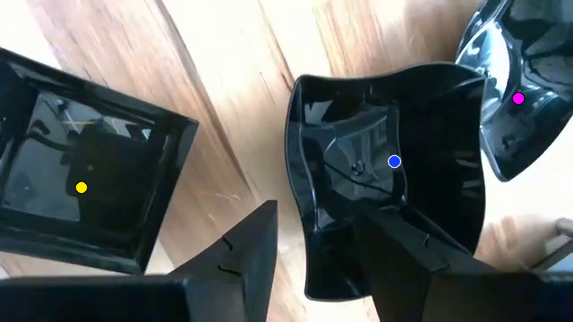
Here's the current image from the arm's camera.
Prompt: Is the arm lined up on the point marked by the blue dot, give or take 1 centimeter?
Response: no

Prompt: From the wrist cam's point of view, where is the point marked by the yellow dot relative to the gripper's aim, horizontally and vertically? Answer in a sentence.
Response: To center the point marked by the yellow dot on the tool axis, the gripper moves 8.7 centimeters left and 1.0 centimeters up.

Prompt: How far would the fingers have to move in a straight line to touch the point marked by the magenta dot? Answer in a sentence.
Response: Right now, the point marked by the magenta dot is 11.5 centimeters from the gripper tips.

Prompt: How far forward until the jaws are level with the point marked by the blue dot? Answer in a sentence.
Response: Depth-wise, along the approach, the point marked by the blue dot lies in front of the fingers by 1.6 centimeters.

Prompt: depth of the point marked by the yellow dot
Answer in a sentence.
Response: Along the camera's viewing axis, the point marked by the yellow dot is 10.4 centimeters out.

